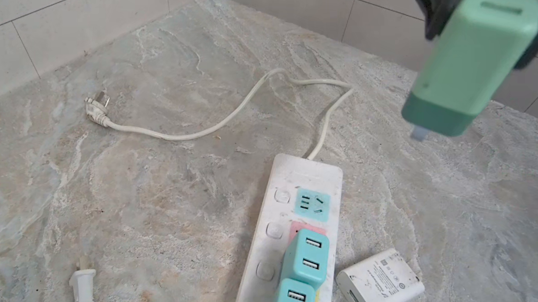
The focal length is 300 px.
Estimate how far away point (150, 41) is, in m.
0.543
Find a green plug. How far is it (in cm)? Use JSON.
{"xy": [493, 25], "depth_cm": 9.9}
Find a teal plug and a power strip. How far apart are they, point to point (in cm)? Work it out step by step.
Teal plug: pixel (303, 266), depth ≈ 22.5 cm
Power strip: pixel (300, 179), depth ≈ 33.2 cm
Gap across the image ≈ 6.9 cm
Depth gap = 33.2 − 22.5 = 10.7 cm
Distance = √(gap across the image² + depth gap²) = √(6.9² + 10.7²) = 12.7 cm
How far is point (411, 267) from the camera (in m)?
0.306
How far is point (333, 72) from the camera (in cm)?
50.2
